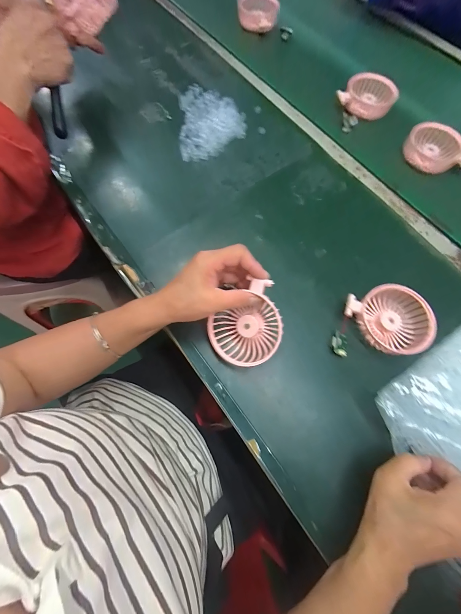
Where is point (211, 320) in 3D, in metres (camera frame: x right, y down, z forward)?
(-0.023, 0.017, 0.305)

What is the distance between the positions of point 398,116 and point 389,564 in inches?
27.79

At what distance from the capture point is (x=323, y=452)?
296mm

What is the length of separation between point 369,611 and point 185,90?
77.7 cm

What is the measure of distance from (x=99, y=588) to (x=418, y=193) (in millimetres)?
781

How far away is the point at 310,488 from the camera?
0.919ft

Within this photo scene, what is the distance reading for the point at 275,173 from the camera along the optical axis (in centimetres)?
42.1

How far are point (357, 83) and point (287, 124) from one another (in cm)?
18.3

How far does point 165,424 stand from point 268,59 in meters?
0.804

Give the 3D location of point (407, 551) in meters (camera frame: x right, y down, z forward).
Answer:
(0.155, 0.213, 0.214)

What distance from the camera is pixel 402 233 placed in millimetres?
383

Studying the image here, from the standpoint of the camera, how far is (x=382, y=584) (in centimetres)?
22.0

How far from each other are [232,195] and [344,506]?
0.442 m

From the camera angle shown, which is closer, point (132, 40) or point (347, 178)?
point (347, 178)

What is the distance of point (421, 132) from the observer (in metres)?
0.442

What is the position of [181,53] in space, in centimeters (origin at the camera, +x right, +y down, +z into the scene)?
(-10.4, -53.9, 52.2)

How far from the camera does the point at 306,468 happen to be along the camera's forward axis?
0.290 meters

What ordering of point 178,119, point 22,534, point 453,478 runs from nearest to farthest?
point 22,534 → point 453,478 → point 178,119

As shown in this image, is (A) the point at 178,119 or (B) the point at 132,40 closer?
(A) the point at 178,119

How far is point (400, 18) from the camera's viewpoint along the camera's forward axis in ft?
2.118

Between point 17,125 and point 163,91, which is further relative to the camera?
point 163,91

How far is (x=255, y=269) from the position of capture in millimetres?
266

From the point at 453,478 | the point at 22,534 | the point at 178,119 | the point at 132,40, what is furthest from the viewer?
the point at 132,40
